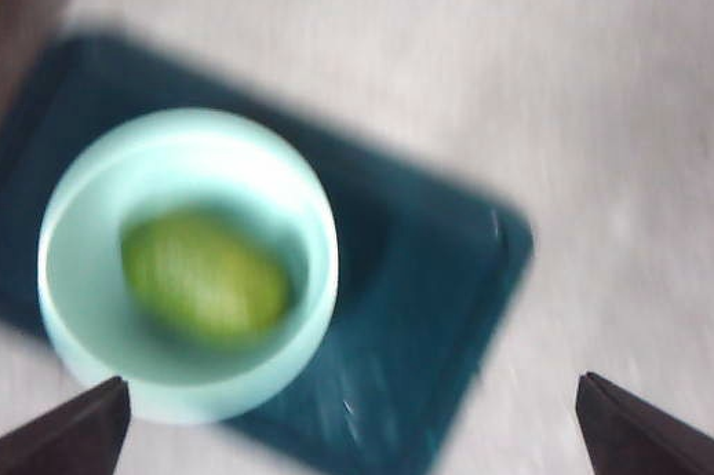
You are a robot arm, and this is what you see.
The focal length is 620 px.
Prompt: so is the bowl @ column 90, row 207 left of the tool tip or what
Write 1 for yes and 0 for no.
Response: 1

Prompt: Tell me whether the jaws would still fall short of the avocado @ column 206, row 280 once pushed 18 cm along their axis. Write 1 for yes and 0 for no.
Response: 0

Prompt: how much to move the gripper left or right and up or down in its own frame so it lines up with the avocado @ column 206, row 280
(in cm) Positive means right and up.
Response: -6.1, -3.3

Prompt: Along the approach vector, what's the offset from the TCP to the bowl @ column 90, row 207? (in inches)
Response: 5.4

